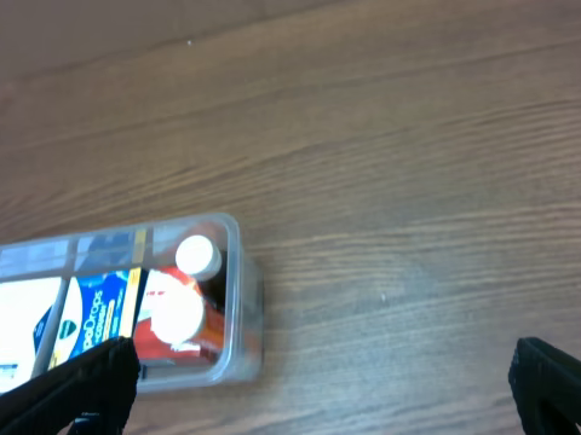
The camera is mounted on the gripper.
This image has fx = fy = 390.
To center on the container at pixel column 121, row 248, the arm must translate left.
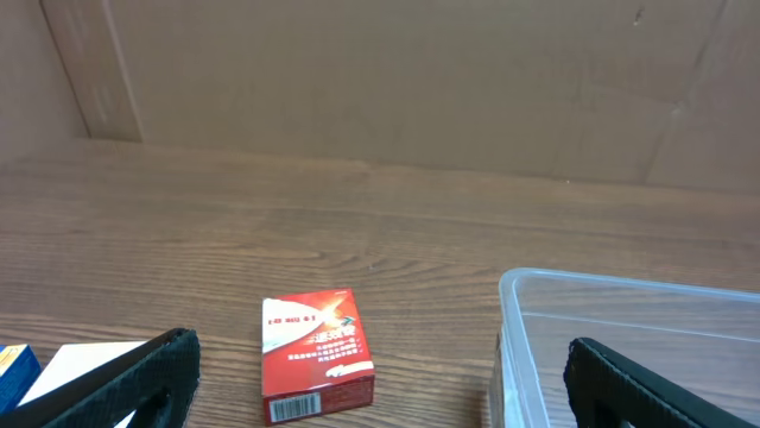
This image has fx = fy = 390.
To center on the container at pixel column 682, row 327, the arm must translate right.
